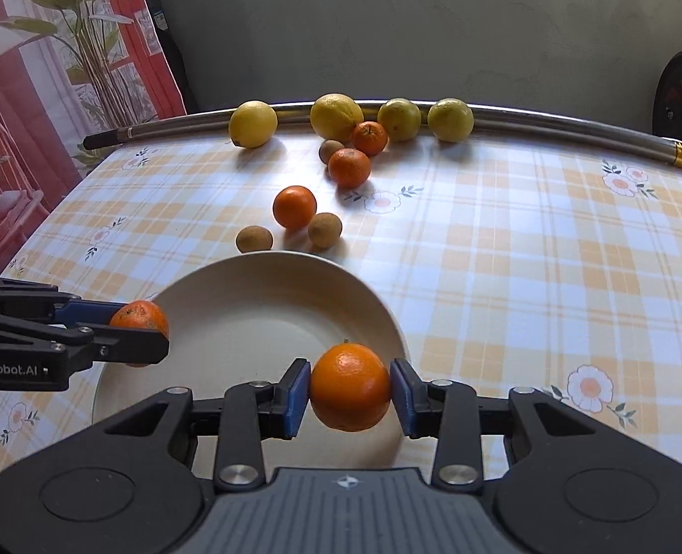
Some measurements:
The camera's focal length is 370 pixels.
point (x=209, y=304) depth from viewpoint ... 0.254 m.
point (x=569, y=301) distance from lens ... 0.214 m.
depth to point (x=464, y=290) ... 0.238 m.
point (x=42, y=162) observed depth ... 0.657 m.
